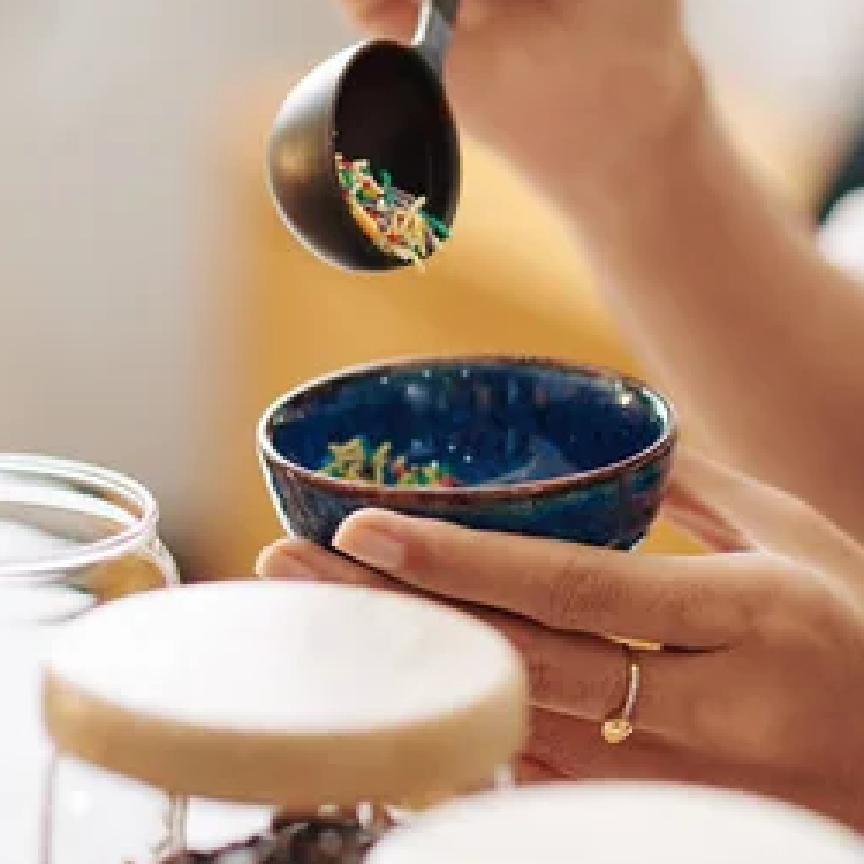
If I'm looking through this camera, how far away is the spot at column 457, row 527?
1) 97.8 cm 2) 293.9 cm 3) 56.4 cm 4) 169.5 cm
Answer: 1
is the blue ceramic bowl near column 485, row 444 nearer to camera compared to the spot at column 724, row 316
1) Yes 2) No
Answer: 1
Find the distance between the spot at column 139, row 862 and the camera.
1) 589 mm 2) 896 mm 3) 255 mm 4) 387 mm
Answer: 2
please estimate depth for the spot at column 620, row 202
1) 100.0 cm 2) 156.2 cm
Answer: 2
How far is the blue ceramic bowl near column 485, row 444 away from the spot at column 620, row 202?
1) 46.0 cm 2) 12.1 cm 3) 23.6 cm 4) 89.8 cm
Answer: 1
